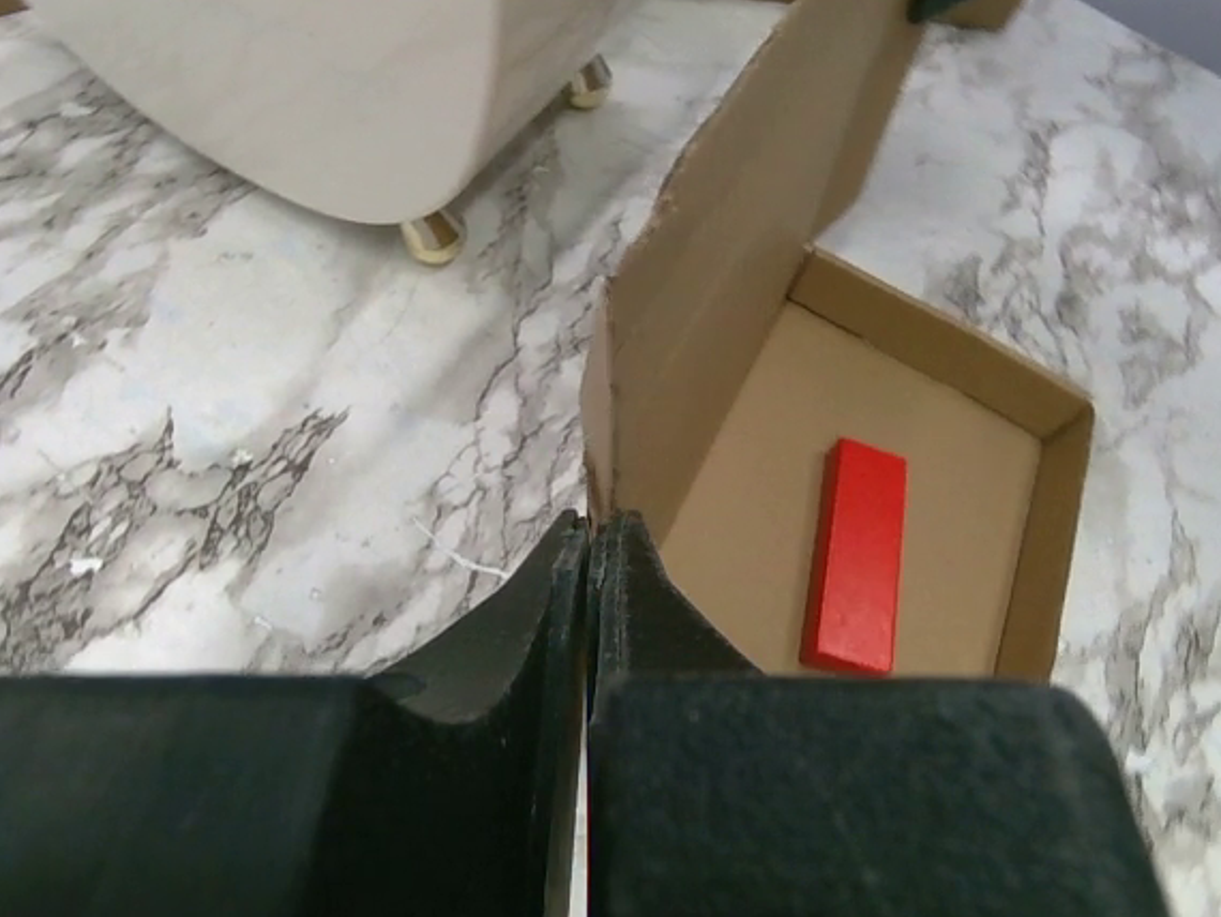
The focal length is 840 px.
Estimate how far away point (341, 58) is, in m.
0.25
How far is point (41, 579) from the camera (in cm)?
25.1
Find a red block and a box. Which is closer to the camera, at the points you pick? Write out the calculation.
Red block: at (855, 573), depth ≈ 29.3 cm
Box: at (746, 401), depth ≈ 33.7 cm
Compare the depths: 29.3 < 33.7
Answer: red block
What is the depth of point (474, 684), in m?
0.07
